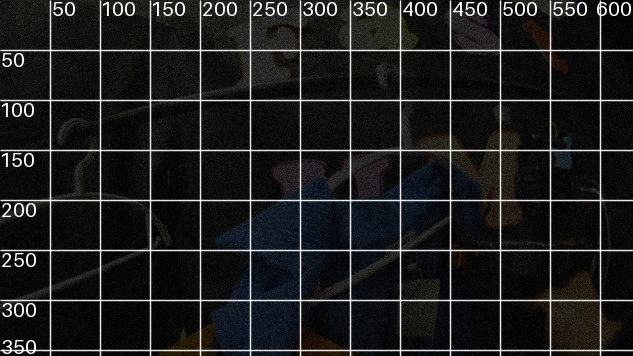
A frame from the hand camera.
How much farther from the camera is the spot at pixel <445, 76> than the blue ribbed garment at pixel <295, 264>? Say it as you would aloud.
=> One hundred twenty-seven millimetres.
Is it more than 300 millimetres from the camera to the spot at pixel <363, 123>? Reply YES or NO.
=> YES.
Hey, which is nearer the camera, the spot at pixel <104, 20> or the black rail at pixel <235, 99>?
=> The black rail at pixel <235, 99>.
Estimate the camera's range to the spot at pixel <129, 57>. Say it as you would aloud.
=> Six hundred fifty-eight millimetres.
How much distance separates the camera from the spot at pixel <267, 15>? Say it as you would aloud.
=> Seven hundred forty millimetres.
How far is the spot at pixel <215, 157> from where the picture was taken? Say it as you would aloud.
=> Seven hundred twenty-nine millimetres.
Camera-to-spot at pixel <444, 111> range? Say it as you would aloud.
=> Six hundred eighty-four millimetres.
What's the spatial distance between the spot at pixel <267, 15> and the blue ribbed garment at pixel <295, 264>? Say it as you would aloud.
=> Nine hundred nine millimetres.
